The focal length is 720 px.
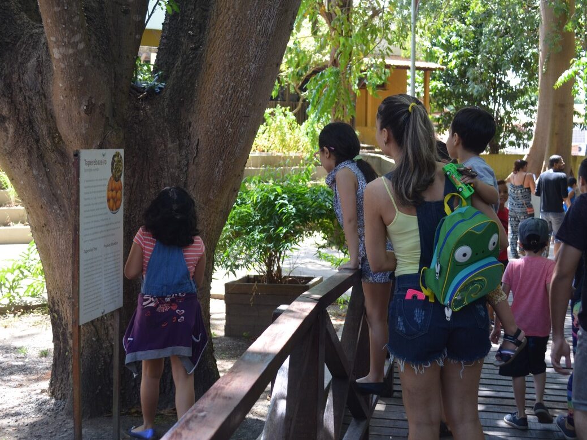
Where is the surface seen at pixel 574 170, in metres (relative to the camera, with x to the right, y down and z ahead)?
(10.19, -1.81, 26.21)

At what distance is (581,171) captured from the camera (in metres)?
4.55

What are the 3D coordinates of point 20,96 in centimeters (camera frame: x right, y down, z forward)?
(-182, -83, 480)

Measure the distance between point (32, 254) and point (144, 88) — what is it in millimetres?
4320

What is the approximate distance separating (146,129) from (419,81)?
2573cm

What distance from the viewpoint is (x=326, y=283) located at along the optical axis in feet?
12.2

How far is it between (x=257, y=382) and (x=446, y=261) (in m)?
1.11

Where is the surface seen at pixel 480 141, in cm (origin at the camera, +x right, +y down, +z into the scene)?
(101, -43, 392)

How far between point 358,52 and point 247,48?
279 inches

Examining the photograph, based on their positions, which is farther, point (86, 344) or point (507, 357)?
point (86, 344)

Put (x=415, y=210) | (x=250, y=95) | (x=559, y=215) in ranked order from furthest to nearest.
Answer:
(x=559, y=215), (x=250, y=95), (x=415, y=210)

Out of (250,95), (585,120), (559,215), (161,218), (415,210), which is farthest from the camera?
(585,120)

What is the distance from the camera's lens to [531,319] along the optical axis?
4.64 m

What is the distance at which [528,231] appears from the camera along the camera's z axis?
4.68 metres

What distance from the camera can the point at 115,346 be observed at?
14.5 feet

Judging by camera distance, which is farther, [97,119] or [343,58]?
[343,58]

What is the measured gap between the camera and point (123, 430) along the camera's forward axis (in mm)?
4994

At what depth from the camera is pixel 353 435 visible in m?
4.24

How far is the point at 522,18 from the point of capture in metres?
23.4

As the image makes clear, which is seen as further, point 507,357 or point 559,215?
point 559,215

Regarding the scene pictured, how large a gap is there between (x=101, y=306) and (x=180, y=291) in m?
0.48

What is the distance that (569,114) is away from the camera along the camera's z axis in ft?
63.2

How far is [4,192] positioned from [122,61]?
10410mm
